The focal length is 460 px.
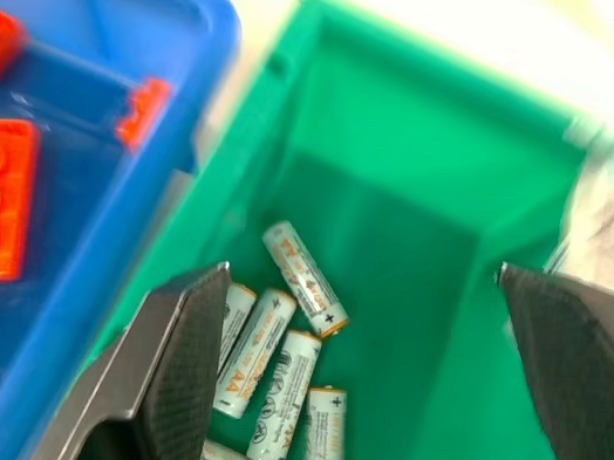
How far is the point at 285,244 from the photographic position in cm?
20.2

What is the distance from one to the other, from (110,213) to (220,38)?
0.225 ft

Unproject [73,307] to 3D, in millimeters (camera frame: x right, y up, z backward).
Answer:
(-59, -20, -115)

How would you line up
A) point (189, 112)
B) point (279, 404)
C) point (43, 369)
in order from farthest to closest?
point (279, 404)
point (189, 112)
point (43, 369)

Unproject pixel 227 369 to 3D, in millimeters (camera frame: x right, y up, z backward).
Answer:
(-32, -56, -182)

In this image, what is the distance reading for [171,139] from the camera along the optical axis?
13.6 centimetres

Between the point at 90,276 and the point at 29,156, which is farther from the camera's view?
the point at 29,156

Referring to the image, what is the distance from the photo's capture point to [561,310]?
3.06 inches

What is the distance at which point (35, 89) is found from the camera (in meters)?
0.195

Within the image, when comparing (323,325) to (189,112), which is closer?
(189,112)

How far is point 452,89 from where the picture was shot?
15.5 cm

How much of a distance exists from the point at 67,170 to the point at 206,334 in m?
0.139

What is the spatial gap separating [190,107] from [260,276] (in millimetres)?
84

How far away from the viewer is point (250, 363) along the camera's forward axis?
184mm

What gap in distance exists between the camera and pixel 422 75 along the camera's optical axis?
15.5 cm

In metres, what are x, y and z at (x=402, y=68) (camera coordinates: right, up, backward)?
(0.032, 0.054, -0.155)

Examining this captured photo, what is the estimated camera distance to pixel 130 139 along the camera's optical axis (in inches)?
7.50

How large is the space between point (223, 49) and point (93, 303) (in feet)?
0.292

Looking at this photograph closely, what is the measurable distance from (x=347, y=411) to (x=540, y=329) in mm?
123

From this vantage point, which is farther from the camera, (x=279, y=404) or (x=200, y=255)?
(x=279, y=404)

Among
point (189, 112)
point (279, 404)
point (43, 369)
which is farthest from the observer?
point (279, 404)

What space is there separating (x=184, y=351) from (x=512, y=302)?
0.068 meters

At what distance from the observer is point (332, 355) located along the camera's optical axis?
0.198 metres
